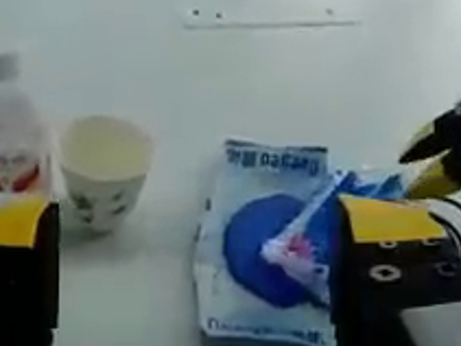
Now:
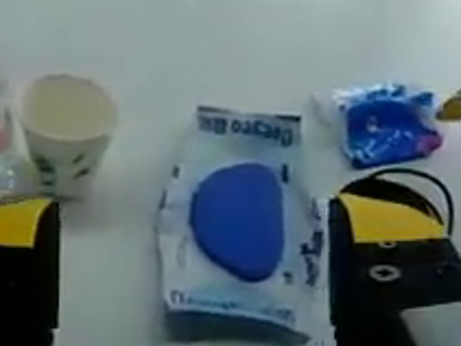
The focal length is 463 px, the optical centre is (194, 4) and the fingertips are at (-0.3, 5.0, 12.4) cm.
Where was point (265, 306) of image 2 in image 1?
[297, 330]
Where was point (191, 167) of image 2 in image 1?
[222, 200]
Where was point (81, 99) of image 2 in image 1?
[120, 141]
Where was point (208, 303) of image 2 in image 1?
[242, 328]
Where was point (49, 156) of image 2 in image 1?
[88, 195]
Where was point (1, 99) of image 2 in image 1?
[42, 143]
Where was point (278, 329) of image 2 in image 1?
out of view
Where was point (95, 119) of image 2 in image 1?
[133, 160]
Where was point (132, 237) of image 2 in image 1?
[167, 268]
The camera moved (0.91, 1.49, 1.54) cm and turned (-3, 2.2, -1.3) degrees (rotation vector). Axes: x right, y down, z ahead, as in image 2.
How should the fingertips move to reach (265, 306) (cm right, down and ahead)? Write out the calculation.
Match in image 1: (297, 330)
Lens distortion: too large to triangulate
Depth ≈ 26.7 cm
Right of the camera ≈ 4.9 cm
Down from the camera ≈ 20.9 cm
From the fingertips = (right, down, depth) - fingertips = (4.9, 20.9, 26.7) - (-0.3, 5.0, 12.4) = (5.2, 15.9, 14.3) cm
Between the fingers? no
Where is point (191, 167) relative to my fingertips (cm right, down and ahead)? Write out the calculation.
Match in image 1: (222, 200)
Lens distortion: too large to triangulate
Depth ≈ 37.4 cm
Right of the camera ≈ -0.3 cm
Down from the camera ≈ 13.8 cm
From the fingertips = (right, down, depth) - fingertips = (-0.3, 13.8, 37.4) - (-0.3, 5.0, 12.4) = (0.0, 8.8, 25.0) cm
Between the fingers? no
